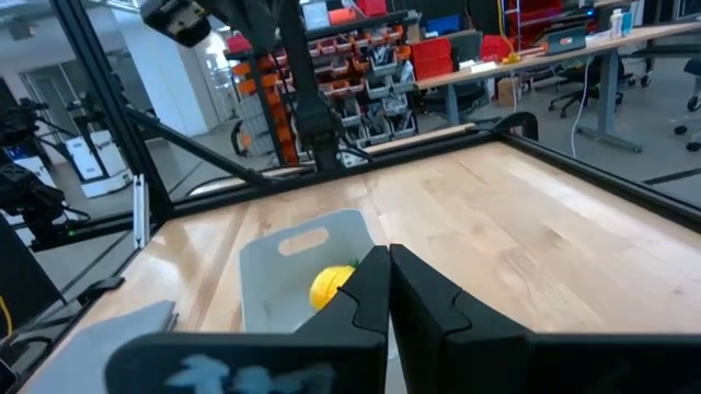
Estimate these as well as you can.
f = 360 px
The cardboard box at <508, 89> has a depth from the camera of 320.4 cm.
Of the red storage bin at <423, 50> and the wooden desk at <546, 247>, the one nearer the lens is the wooden desk.
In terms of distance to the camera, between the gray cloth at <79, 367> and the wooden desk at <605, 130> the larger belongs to the wooden desk.
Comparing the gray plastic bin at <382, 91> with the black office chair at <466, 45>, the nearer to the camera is the gray plastic bin.
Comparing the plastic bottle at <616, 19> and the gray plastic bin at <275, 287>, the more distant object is the plastic bottle.
